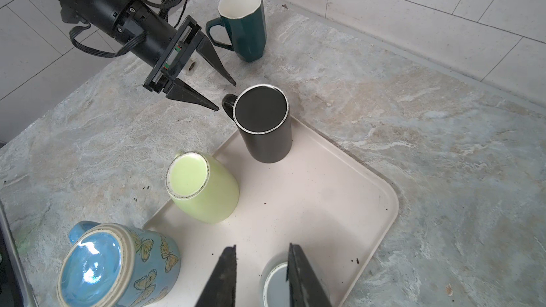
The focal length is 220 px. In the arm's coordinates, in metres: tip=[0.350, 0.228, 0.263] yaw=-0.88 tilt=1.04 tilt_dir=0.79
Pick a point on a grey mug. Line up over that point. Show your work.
Grey mug: at (275, 285)
Spot straight below the gripper: (287, 276)
Gap right in the picture ≈ -0.008 m
Gap up in the picture ≈ -0.009 m
Picture right, in the arm's axes = (cos(yaw), sin(yaw)) = (cos(-0.88), sin(-0.88)) = (0.637, -0.771)
Picture up, in the arm's axes = (-sin(yaw), cos(yaw)) = (0.771, 0.637)
Move = gap right × picture right + gap up × picture up = -0.008 × (0.637, -0.771) + (-0.009) × (0.771, 0.637) = (-0.012, 0.000) m
Goal = tip + move = (0.350, 0.228) + (-0.012, 0.000) = (0.338, 0.228) m
Length of the move = √((-0.012)² + 0.000²) = 0.012 m
Lined up to begin with (within 0.02 m)? 0.012 < 0.02, so yes
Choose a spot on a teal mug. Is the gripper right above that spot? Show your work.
Teal mug: at (244, 25)
Spot straight below the gripper: (287, 276)
Gap right in the picture ≈ -0.049 m
Gap up in the picture ≈ 0.363 m
Picture right, in the arm's axes = (cos(yaw), sin(yaw)) = (cos(-0.88), sin(-0.88)) = (0.637, -0.771)
Picture up, in the arm's axes = (-sin(yaw), cos(yaw)) = (0.771, 0.637)
Move = gap right × picture right + gap up × picture up = -0.049 × (0.637, -0.771) + 0.363 × (0.771, 0.637) = (0.249, 0.269) m
Goal = tip + move = (0.350, 0.228) + (0.249, 0.269) = (0.599, 0.497) m
Length of the move = √(0.249² + 0.269²) = 0.367 m
Lined up (within 0.02 m)? 0.367 ≥ 0.02, so no
